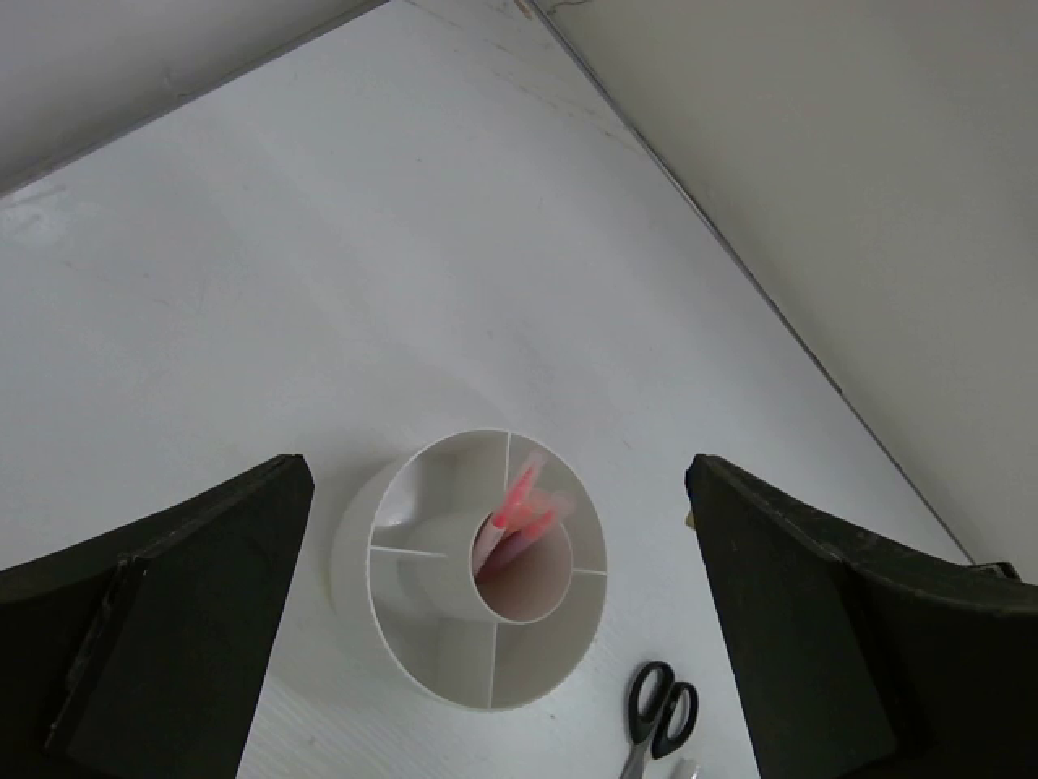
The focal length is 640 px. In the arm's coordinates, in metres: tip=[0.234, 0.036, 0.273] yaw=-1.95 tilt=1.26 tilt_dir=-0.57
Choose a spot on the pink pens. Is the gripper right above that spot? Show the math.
Pink pens: pixel (519, 495)
Going straight down, the gripper lands at: (276, 551)
Gap right in the image ≈ 0.085 m
Gap up in the image ≈ 0.020 m
Image right, in the arm's axes = (cos(yaw), sin(yaw)) = (cos(-1.95), sin(-1.95)) = (-0.370, -0.929)
Image up, in the arm's axes = (-sin(yaw), cos(yaw)) = (0.929, -0.370)
Move = gap right × image right + gap up × image up = 0.085 × (-0.370, -0.929) + 0.020 × (0.929, -0.370) = (-0.013, -0.086) m
Target = tip + move = (0.234, 0.036) + (-0.013, -0.086) = (0.221, -0.050) m
Distance to move = √((-0.013)² + (-0.086)²) = 0.087 m
Lined up (within 0.02 m)? 0.087 ≥ 0.02, so no
